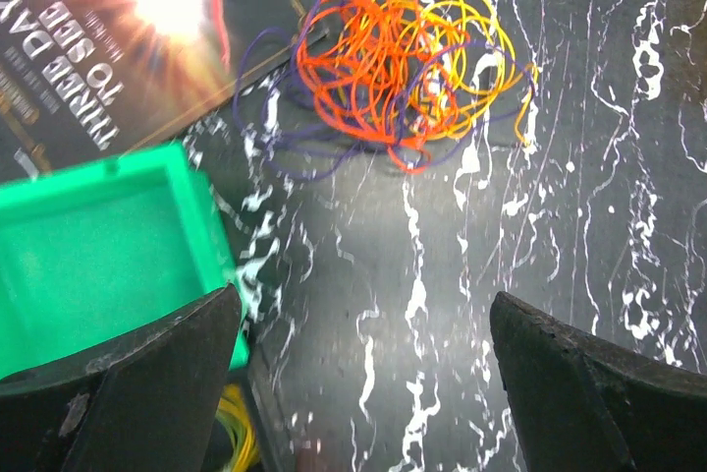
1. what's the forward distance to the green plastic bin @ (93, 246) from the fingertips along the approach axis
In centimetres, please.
9.7 cm.
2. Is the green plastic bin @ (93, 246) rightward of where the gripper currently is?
Nope.
